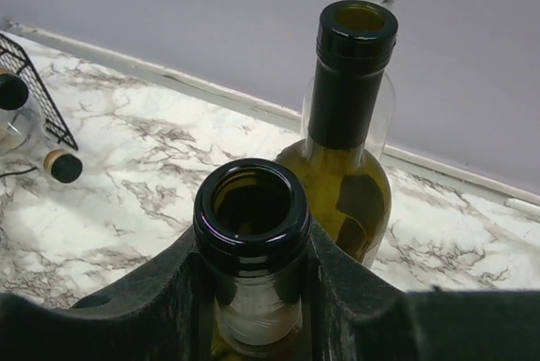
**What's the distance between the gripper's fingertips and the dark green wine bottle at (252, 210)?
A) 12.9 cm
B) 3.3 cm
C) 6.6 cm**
B

